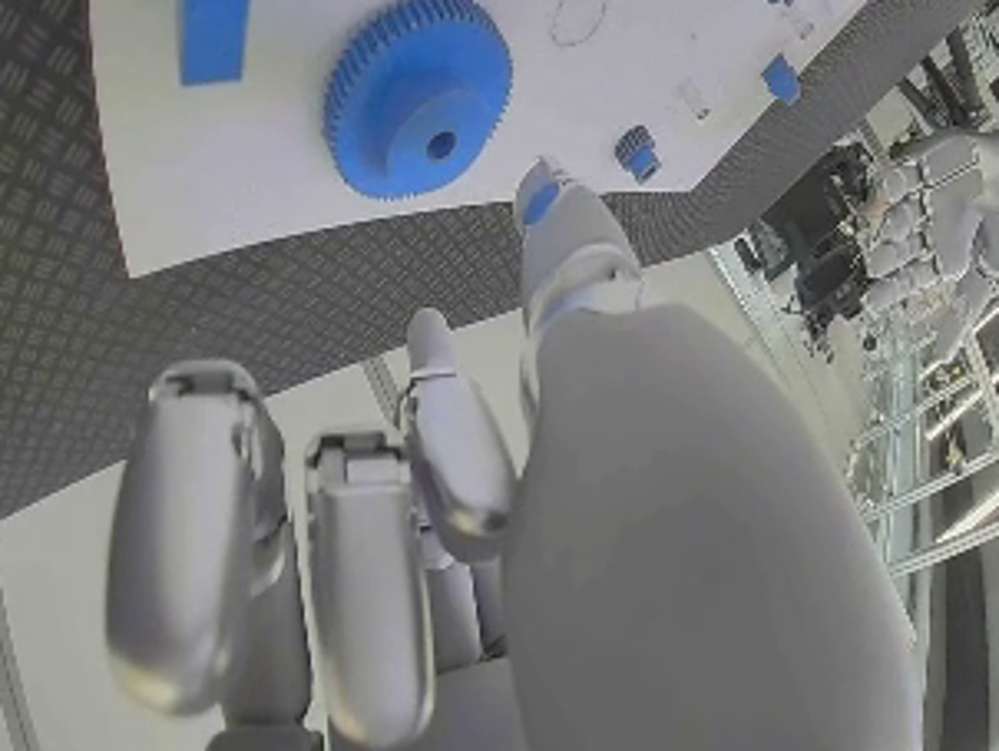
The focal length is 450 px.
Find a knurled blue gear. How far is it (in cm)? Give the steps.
Pixel: (421, 90)
Edge pixels: (355, 187), (476, 6)
Size in pixels = √((476 - 355)² + (187 - 6)²) = 218 px
True size ≈ 5.7 cm
Depth = focal length · true size / size in pixels = 450 · 5.7 / 218 = 11.8 cm
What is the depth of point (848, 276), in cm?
169.6
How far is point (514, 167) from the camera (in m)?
0.200
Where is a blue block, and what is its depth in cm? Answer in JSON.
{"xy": [210, 51], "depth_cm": 5.7}
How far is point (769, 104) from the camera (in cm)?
30.0
